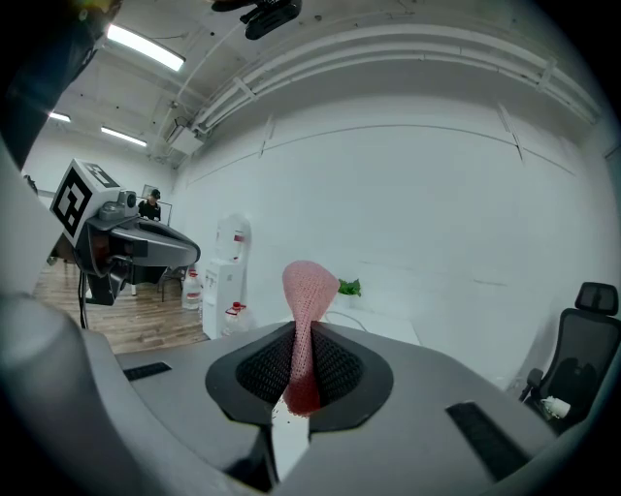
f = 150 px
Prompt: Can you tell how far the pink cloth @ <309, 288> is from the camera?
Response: About 12.0 centimetres.

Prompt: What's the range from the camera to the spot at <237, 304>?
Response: About 123.1 centimetres.

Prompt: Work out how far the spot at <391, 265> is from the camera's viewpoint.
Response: About 85.1 centimetres.

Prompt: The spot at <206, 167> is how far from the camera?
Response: About 228.3 centimetres.

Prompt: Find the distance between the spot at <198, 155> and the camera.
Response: About 268.9 centimetres.

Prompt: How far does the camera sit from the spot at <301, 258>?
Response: About 114.7 centimetres.

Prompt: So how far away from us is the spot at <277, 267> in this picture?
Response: About 124.9 centimetres.

